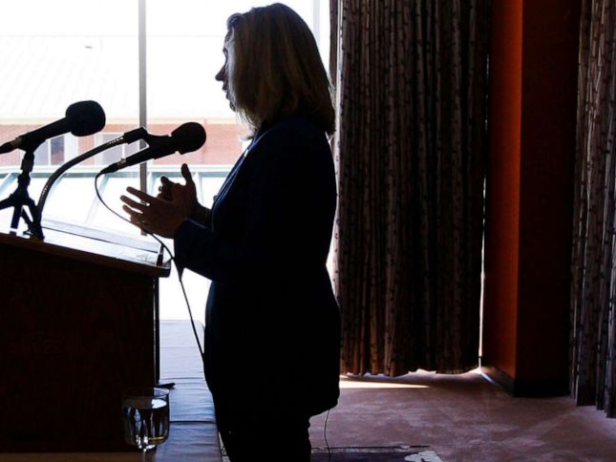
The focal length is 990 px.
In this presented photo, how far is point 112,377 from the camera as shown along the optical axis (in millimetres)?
1536

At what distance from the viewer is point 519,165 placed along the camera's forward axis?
14.0 ft

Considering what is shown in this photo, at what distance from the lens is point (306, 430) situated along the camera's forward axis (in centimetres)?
165

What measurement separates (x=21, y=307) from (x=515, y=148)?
10.2ft

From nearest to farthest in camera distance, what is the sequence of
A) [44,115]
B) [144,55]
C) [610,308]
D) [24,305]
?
[24,305]
[610,308]
[144,55]
[44,115]

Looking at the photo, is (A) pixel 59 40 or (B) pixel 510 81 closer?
(B) pixel 510 81

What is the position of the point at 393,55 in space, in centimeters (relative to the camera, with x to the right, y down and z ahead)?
(39, -79, 448)

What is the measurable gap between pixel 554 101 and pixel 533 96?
98mm

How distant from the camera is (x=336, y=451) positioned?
140 inches

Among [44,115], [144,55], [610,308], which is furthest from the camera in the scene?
[44,115]

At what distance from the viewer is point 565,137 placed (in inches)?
168

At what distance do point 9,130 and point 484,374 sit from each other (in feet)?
9.55

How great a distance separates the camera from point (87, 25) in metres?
5.00

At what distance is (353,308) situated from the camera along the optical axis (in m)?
4.64

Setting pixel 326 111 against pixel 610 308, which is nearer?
pixel 326 111

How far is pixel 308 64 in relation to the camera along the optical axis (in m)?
1.66

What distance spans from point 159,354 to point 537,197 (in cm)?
259

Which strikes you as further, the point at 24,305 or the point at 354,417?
the point at 354,417

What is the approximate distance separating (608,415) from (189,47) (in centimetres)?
277

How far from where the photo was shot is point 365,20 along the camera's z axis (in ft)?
14.7

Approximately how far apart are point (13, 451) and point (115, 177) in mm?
6159

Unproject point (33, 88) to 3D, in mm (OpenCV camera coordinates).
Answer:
(-1564, -815, 5601)

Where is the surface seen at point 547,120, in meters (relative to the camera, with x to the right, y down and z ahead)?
(1.02, -0.47, 4.25)
